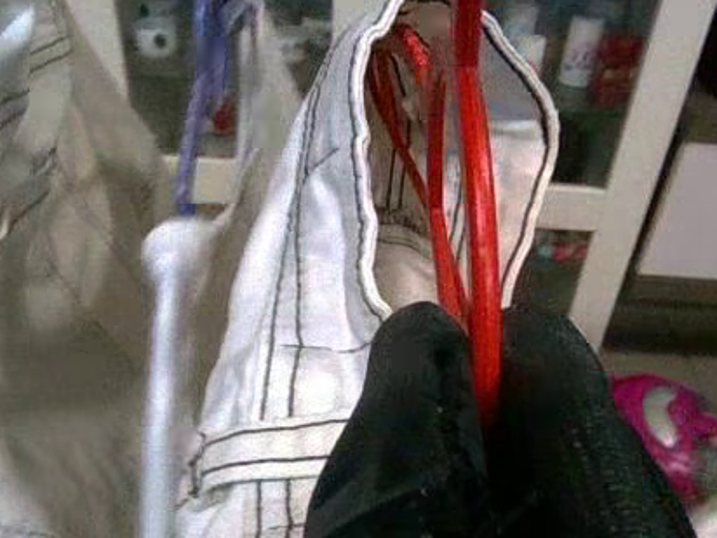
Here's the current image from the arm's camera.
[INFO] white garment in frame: Yes
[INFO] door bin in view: No
